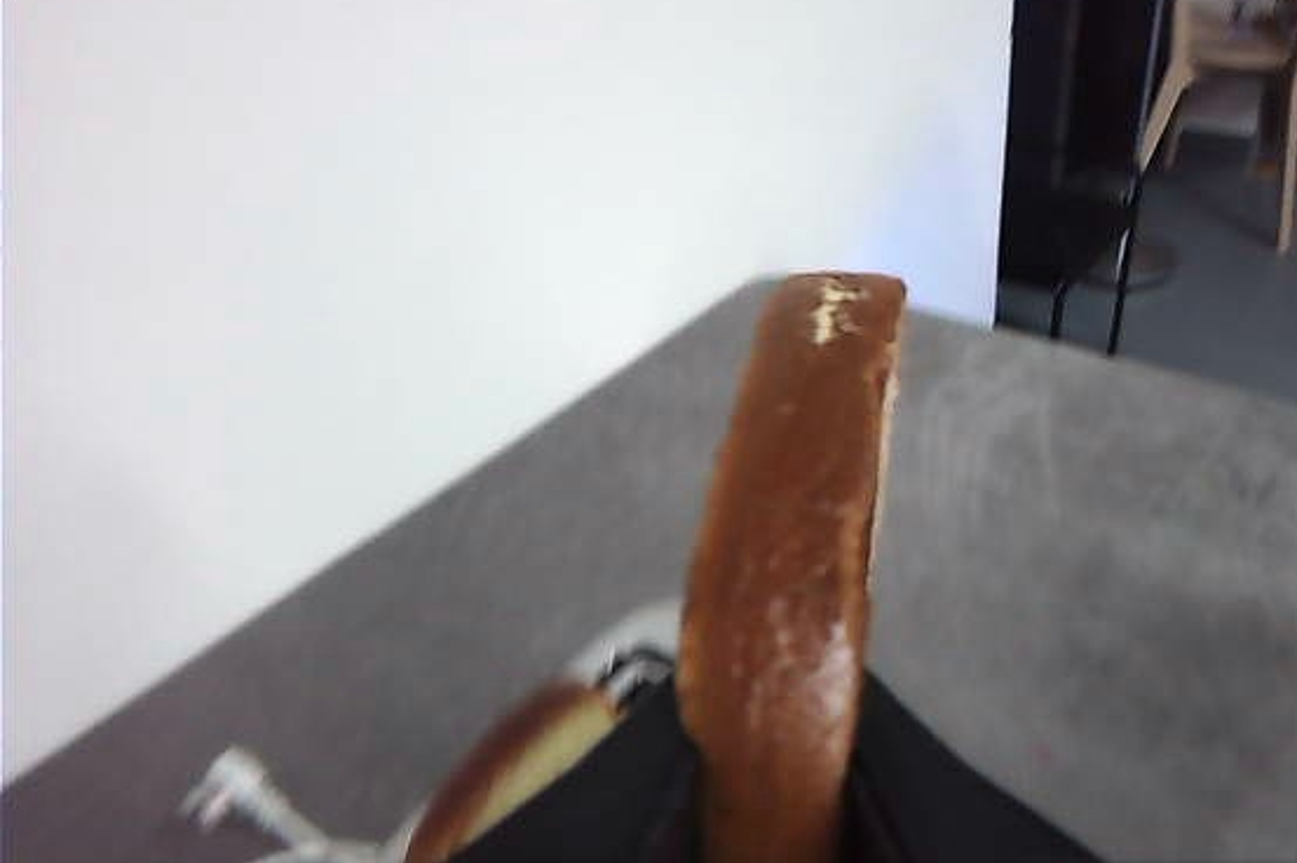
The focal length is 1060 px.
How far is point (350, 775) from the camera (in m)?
0.682
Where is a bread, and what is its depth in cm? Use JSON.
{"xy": [779, 575], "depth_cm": 9.4}
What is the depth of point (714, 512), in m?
0.101
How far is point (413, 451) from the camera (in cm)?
88.9
